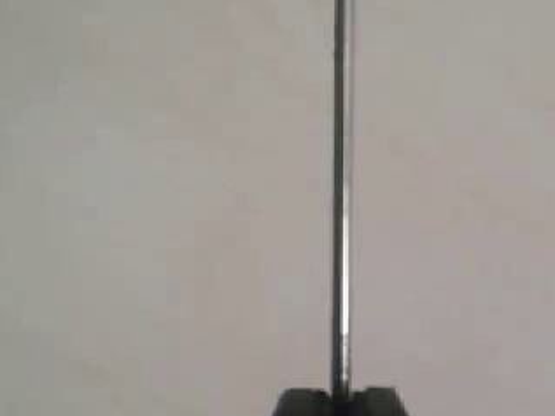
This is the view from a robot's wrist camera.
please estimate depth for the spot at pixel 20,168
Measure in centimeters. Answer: Estimated at 25.2 cm.
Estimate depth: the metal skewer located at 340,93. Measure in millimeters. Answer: That's 239 mm.
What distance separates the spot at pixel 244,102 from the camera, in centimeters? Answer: 24.2 cm or so.
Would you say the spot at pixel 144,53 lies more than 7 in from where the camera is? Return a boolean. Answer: True
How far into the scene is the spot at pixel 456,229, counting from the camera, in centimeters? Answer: Somewhere near 23.8 cm.
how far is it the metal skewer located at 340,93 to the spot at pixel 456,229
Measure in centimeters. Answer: approx 5.0 cm
